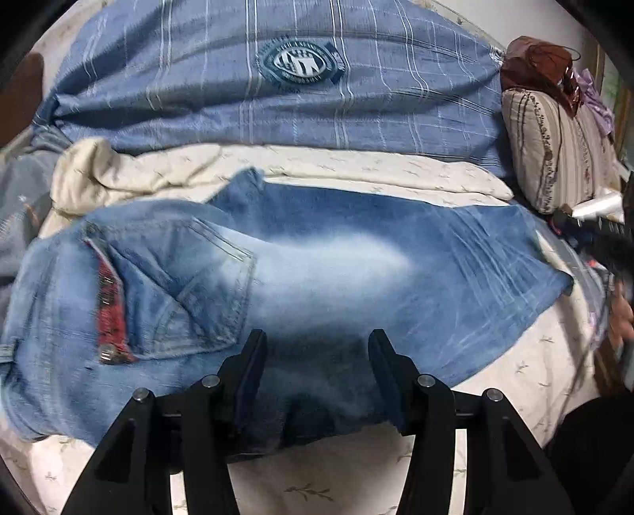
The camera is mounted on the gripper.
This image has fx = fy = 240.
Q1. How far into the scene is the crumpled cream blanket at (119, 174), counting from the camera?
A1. Approximately 24.1 cm.

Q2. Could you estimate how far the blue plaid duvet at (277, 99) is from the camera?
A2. It's about 30.9 cm away.

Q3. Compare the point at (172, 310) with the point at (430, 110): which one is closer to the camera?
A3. The point at (172, 310) is nearer the lens.

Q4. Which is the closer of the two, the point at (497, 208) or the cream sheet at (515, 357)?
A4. The cream sheet at (515, 357) is the nearer one.

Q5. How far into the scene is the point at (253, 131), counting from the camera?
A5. About 32.4 cm.

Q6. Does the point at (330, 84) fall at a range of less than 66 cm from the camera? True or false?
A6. True

